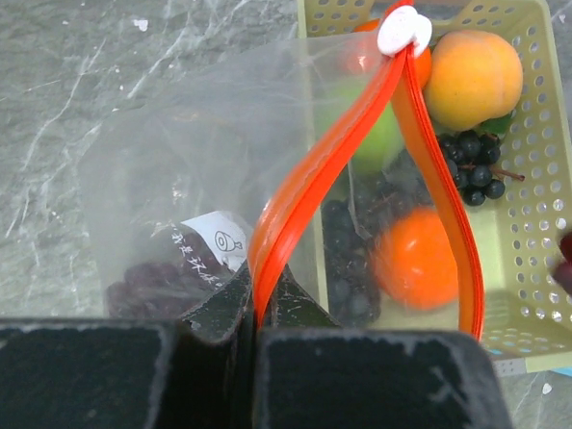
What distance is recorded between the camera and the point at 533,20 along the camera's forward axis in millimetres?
313

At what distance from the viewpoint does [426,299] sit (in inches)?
11.50

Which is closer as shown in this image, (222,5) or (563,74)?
(222,5)

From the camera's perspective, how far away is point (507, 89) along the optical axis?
11.92 inches

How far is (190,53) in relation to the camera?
1.103ft

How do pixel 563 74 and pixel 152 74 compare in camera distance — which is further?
pixel 563 74

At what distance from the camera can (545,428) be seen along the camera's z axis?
0.348 meters

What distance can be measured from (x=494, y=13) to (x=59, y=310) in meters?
0.435

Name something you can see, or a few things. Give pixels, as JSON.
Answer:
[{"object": "clear zip-top bag", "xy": [170, 172]}]

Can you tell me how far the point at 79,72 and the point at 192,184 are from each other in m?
0.139

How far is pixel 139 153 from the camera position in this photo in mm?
318

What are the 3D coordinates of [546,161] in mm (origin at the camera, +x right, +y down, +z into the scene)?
(214, -44, 307)

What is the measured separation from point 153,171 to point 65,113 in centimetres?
8.9

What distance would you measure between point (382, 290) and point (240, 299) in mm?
222

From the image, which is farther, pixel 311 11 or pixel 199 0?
pixel 199 0

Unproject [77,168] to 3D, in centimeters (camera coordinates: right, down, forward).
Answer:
(-17.3, -3.8, 30.9)

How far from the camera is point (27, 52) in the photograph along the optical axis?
0.314m

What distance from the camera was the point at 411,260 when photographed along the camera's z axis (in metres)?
0.288
